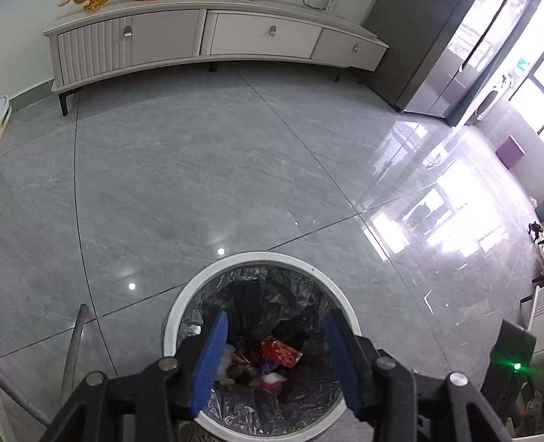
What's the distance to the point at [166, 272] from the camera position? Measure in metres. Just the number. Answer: 0.543
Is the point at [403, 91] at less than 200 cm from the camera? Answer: yep
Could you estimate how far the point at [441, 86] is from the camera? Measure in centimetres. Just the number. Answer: 133.5
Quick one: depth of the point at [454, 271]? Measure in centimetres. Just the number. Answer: 80.7
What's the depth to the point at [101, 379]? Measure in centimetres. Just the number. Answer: 5.8
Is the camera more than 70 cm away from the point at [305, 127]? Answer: yep
